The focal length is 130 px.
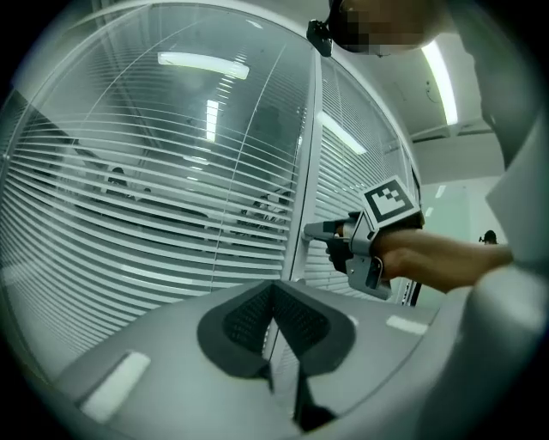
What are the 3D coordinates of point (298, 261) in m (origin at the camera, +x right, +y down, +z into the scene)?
(0.053, 0.093, 0.269)

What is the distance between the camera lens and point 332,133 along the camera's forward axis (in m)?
0.38

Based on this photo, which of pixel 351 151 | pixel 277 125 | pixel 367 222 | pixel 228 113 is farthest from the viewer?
pixel 351 151

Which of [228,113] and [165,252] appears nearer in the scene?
[165,252]

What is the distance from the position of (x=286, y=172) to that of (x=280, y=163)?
0.081ft

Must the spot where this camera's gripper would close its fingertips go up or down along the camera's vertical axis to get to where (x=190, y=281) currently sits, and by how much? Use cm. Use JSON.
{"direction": "down", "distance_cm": 6.0}

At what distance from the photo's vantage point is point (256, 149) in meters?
0.26

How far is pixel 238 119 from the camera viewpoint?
0.791ft

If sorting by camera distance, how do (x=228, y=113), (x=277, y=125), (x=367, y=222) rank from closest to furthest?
(x=367, y=222), (x=228, y=113), (x=277, y=125)

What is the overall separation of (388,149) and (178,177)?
1116 millimetres

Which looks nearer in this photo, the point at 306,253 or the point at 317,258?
the point at 306,253

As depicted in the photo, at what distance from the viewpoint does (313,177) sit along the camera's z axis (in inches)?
11.59

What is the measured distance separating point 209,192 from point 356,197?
0.46 m

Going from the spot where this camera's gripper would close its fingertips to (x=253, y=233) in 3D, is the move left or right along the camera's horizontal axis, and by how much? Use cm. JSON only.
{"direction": "left", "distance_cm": 5.0}

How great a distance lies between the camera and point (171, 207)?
0.19 metres

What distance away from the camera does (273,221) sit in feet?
0.92

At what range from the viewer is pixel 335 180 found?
0.38 m

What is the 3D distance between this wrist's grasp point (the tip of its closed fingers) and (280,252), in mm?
178

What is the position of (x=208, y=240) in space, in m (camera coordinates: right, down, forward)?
(-0.120, 0.040, 0.221)

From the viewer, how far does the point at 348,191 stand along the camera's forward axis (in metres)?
0.40

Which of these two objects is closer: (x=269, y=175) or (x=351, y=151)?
(x=269, y=175)

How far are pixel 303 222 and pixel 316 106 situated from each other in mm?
363

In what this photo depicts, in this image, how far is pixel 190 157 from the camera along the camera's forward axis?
0.663ft

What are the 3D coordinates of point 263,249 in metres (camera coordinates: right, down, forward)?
(-0.023, 0.067, 0.271)

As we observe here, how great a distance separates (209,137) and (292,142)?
0.20 metres

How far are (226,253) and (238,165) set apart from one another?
0.17 metres

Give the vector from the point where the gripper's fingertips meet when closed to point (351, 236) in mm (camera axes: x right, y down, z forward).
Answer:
(94, -29, 47)
